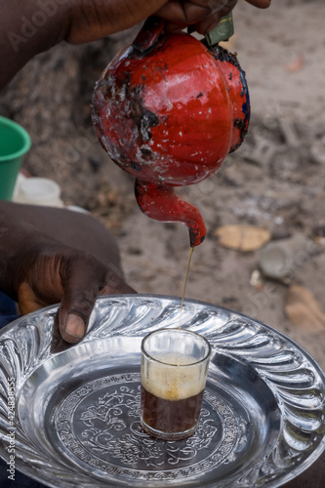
From where this photo was taken, how far away is the white plastic cup at (39, 192)? I need it in centimetres. Number only.
130.2
distance from the glass of tea at (173, 382) to the white plastic cup at (39, 192)? I need it in centimetres. Number only.
65.4
How far away from the viewer does the glass of tea sit? I need it in centimetres. Number only.
69.7
